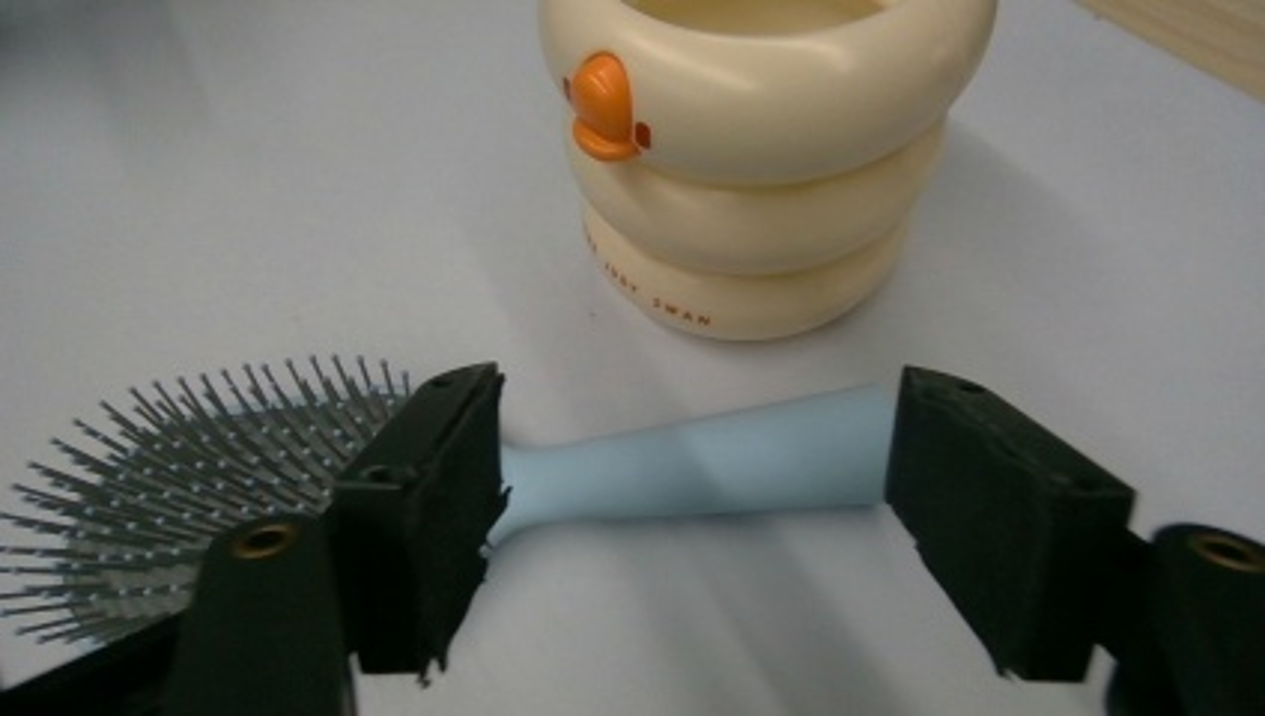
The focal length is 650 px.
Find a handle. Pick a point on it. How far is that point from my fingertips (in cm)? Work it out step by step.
Where the fingertips would meet: pixel (683, 395), depth ≈ 11.2 cm
Handle: pixel (783, 454), depth ≈ 16.2 cm
Forward = object depth − fingertip depth = 16.2 − 11.2 = 5.0 cm
Right of the fingertips ≈ 2.9 cm
Down from the fingertips ≈ 1.8 cm
Distance = √(forward² + right² + down²) = √(5.0² + 2.9² + 1.8²) = 6.1 cm
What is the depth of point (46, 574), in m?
0.184
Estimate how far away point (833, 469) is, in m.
0.160
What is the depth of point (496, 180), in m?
0.248
